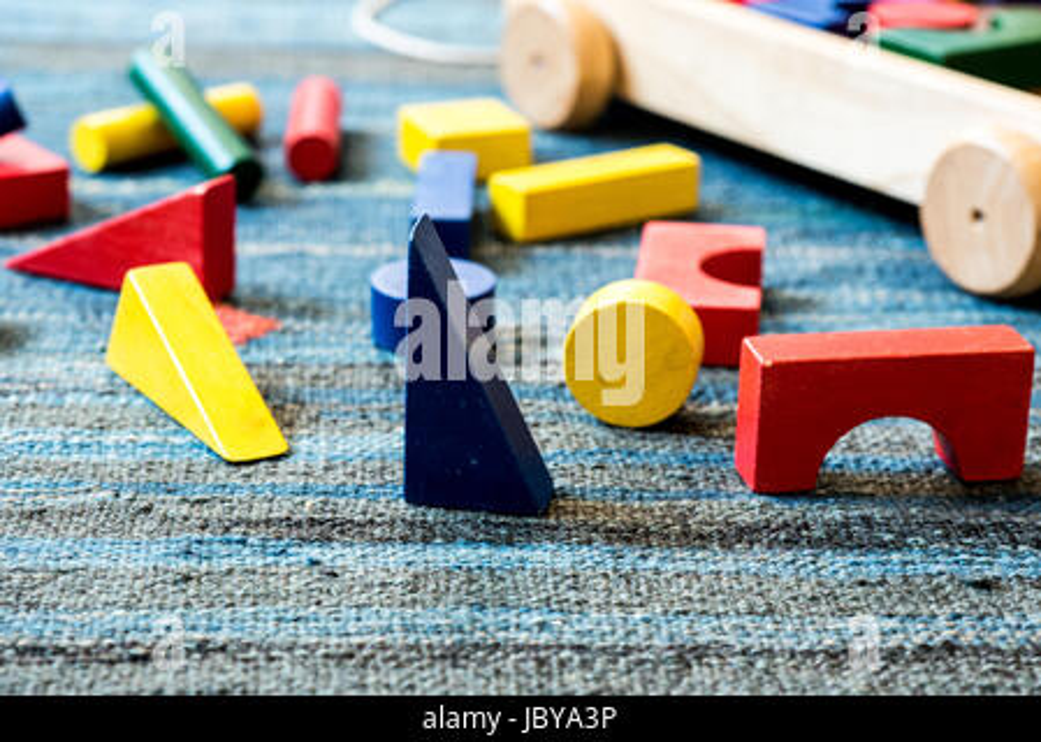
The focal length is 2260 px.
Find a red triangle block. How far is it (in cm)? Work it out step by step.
Position in the image: (149, 242)
Edges: (10, 267), (233, 226)
Size in pixels = √((233 - 10)² + (267 - 226)²) = 227 px
Real size ≈ 5.6 cm
Distance = focal length · real size / size in pixels = 2260 · 5.6 / 227 = 55.8 cm
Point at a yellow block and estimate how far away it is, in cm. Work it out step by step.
Position in the image: (594, 191)
Edges: (492, 209), (699, 172)
Size in pixels = √((699 - 492)² + (209 - 172)²) = 210 px
Real size ≈ 5.7 cm
Distance = focal length · real size / size in pixels = 2260 · 5.7 / 210 = 61.3 cm
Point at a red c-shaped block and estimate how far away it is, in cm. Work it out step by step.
Position in the image: (882, 386)
Edges: (738, 409), (1030, 388)
Size in pixels = √((1030 - 738)² + (409 - 388)²) = 293 px
Real size ≈ 6.1 cm
Distance = focal length · real size / size in pixels = 2260 · 6.1 / 293 = 47.1 cm
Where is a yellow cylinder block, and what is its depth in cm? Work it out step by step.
Position in the image: (151, 131)
Edges: (70, 149), (260, 103)
Size in pixels = √((260 - 70)² + (149 - 103)²) = 195 px
Real size ≈ 5.6 cm
Distance = focal length · real size / size in pixels = 2260 · 5.6 / 195 = 64.9 cm
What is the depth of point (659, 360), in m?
0.497
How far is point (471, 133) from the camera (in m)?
0.638
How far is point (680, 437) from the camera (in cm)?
50.2
